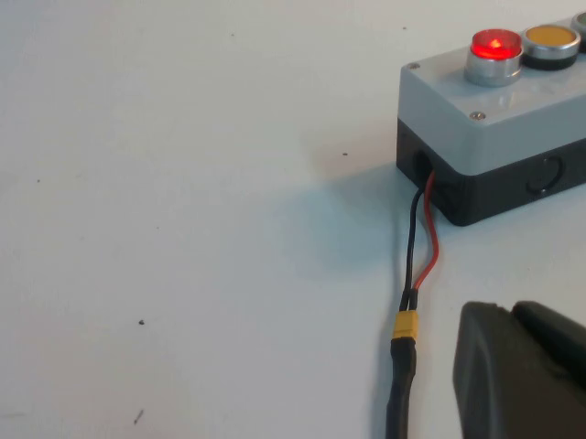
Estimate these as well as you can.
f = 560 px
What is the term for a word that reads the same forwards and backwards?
A palindrome
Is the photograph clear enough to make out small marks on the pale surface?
Yes, the image is sharp enough that small dark specks are visible on the surface.
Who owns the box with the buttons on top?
The photo does not show who owns the box, so I cannot tell.
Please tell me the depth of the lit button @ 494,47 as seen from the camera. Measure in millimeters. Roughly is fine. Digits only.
271
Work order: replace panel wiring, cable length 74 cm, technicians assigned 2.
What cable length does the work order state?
74 cm
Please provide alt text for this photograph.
A grey and black button box with a glowing red button sits on a pale, speckled surface, with a thin cable running from it.
